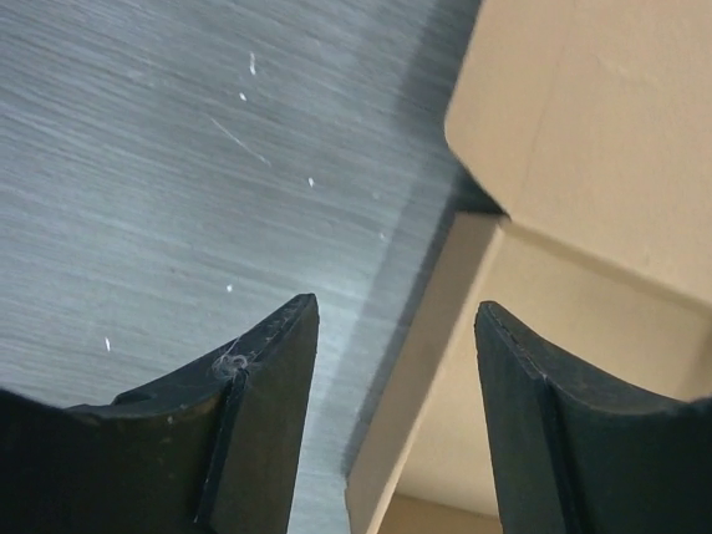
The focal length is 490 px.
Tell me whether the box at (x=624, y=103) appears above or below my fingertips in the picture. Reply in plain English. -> In the picture, the box at (x=624, y=103) is above the fingertips.
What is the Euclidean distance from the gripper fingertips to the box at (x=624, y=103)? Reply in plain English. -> Close to 18.8 cm.
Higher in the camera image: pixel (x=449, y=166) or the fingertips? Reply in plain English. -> Pixel (x=449, y=166) is higher in the camera image.
